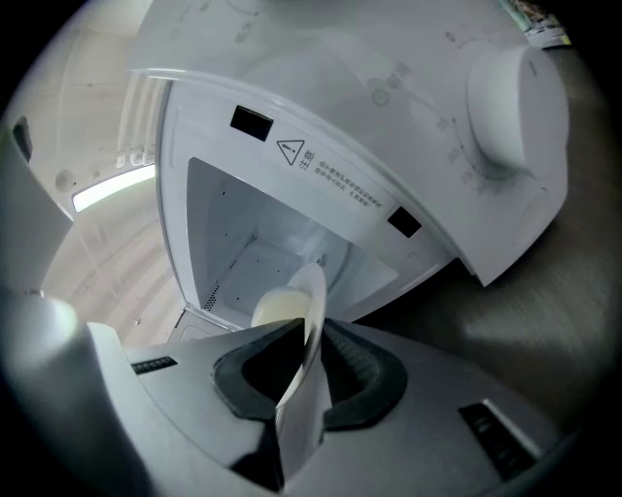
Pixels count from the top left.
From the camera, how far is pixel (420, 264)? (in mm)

98 mm.

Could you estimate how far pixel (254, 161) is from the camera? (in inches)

2.7 in.

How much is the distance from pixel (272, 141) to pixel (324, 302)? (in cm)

10.7 cm.

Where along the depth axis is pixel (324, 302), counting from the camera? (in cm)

10.6 cm.

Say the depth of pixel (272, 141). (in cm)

5.9 cm.

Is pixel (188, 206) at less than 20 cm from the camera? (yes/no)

Yes.

